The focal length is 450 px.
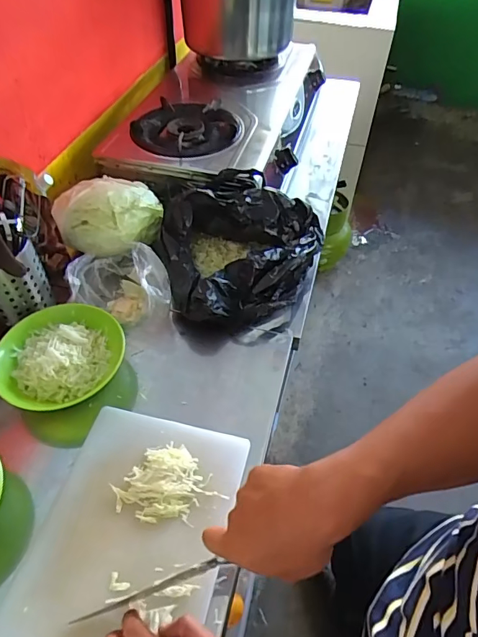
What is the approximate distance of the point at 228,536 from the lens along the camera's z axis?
40.8 centimetres

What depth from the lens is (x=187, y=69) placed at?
1.08 meters

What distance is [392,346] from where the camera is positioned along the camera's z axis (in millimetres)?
1655

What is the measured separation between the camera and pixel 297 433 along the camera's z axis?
1427mm

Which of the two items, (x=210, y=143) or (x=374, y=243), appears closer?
(x=210, y=143)

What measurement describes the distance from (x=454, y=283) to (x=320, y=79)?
1.08 m

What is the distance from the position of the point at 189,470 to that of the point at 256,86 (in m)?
0.91

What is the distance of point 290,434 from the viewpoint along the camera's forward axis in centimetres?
142.0

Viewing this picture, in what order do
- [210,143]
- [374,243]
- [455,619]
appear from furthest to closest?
1. [374,243]
2. [210,143]
3. [455,619]

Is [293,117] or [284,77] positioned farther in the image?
[284,77]

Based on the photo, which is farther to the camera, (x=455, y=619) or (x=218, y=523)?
(x=218, y=523)

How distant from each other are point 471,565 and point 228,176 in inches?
26.04

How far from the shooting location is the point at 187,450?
56.8 cm

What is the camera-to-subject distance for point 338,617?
1.05 meters

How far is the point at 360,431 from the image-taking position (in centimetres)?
145.1

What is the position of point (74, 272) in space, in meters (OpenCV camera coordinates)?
(-0.248, -0.070, 0.675)

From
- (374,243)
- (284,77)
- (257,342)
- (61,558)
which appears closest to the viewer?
(61,558)

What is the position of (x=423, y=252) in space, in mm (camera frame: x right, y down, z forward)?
(802, -286, 1948)

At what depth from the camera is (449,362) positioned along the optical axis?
1.61 m

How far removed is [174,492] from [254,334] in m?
0.27

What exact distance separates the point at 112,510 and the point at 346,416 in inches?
42.52

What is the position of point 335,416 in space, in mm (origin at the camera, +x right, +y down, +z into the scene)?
(318, 322, 1473)

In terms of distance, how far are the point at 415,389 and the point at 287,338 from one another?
1021 mm
